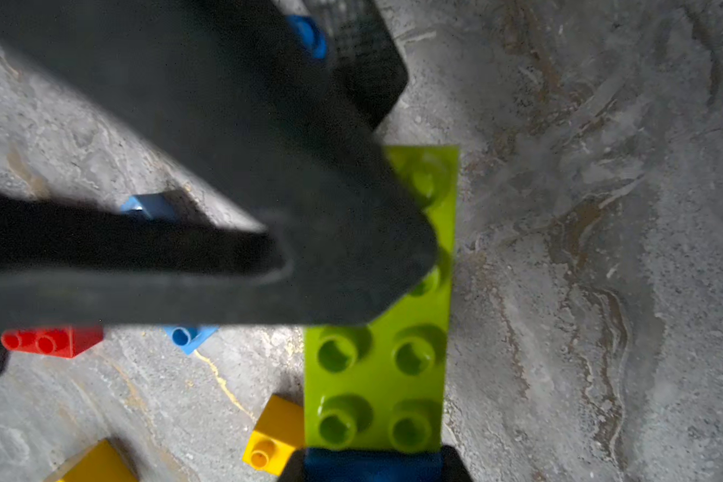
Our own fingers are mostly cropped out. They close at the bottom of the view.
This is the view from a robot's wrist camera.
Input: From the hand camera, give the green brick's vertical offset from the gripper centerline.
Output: up 3.5 cm
